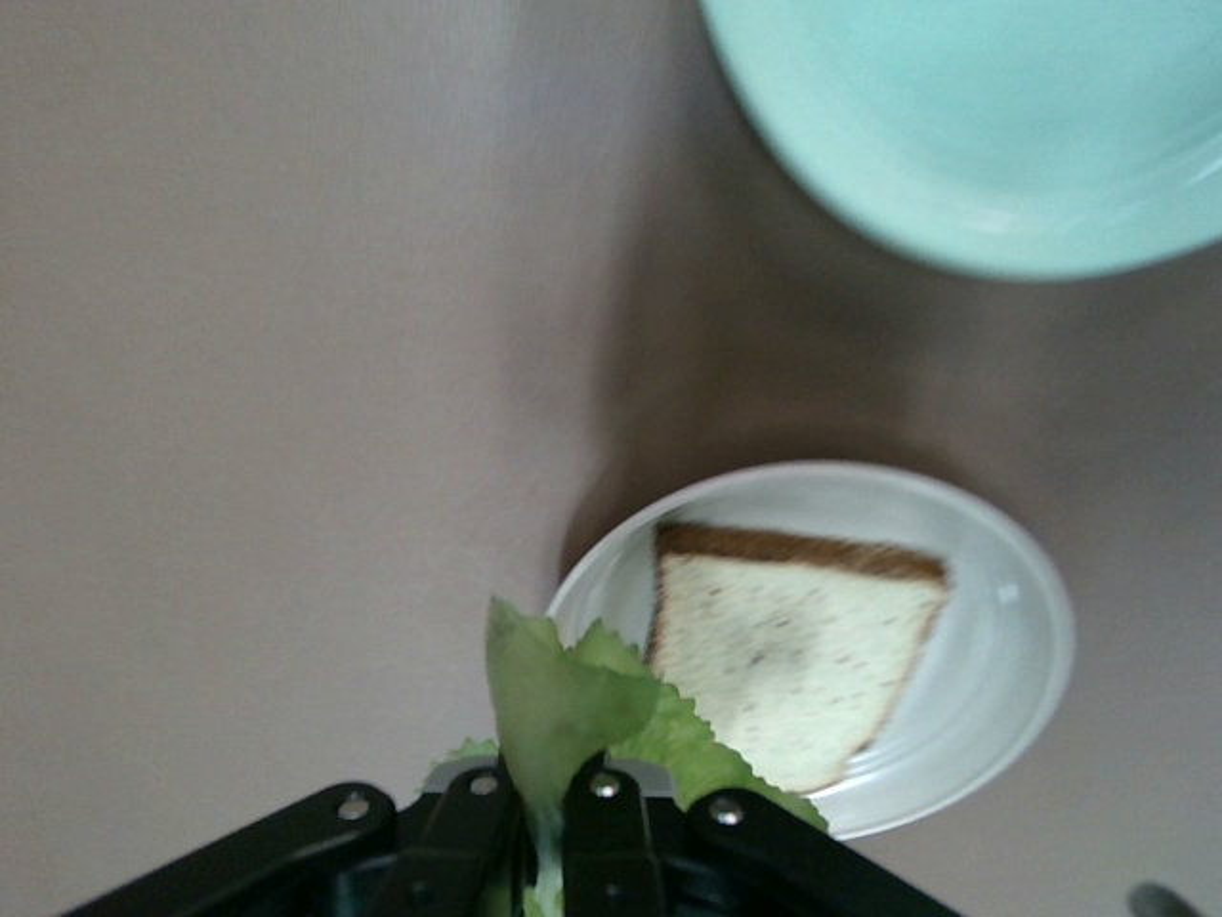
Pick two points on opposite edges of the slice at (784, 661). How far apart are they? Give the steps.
Real size ≈ 10.3 cm
Endpoints: (650, 646), (910, 676)
Size in pixels = √((910 − 650)² + (676 − 646)²) = 262 px
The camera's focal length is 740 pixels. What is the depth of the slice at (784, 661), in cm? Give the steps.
Distance = focal length × real size ÷ size in pixels = 740 × 10.3 ÷ 262 = 29.1 cm
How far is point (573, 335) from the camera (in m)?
0.240
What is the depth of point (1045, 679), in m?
0.277
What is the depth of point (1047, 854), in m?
0.367
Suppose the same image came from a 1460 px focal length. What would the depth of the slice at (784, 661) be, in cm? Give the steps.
Distance = focal length × real size ÷ size in pixels = 1460 × 10.3 ÷ 262 = 57.4 cm
